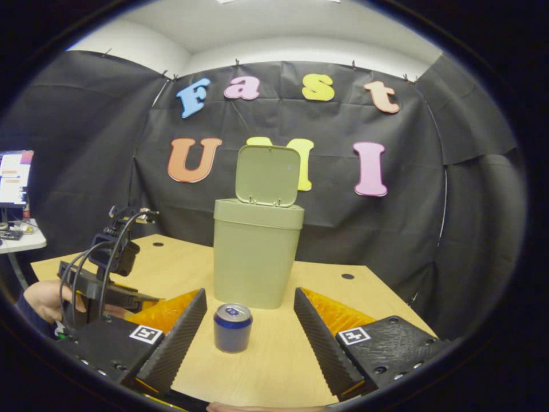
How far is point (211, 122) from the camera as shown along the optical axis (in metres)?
0.925

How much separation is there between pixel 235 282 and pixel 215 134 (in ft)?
2.904

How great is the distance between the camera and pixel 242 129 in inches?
36.09

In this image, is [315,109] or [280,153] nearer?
[280,153]

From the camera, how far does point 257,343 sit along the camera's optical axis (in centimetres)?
26.7

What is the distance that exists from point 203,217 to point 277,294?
0.636 metres

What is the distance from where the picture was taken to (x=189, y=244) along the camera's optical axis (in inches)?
32.44

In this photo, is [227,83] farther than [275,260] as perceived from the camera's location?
Yes

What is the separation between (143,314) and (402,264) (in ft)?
3.461

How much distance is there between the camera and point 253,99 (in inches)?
35.97

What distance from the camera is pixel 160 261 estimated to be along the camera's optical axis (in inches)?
22.22

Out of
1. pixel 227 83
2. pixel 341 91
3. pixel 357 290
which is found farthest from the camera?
pixel 227 83

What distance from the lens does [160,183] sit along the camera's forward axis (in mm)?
881

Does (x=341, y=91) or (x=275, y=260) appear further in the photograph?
(x=341, y=91)

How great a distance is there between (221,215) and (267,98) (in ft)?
3.021

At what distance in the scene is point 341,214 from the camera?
82.0 cm

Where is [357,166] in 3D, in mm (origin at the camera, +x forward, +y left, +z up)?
(804, -410, 220)

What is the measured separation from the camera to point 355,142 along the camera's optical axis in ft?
2.674

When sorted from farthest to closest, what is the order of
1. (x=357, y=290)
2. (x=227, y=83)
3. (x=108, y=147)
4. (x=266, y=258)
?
(x=227, y=83) > (x=108, y=147) > (x=357, y=290) > (x=266, y=258)

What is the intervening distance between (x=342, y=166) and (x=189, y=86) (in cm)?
119.9

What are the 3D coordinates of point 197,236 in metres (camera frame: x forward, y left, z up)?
(0.882, 0.402, -0.182)

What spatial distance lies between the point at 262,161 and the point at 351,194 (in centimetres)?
48.9

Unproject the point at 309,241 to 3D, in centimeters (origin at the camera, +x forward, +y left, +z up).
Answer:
(84.6, -17.1, -18.9)
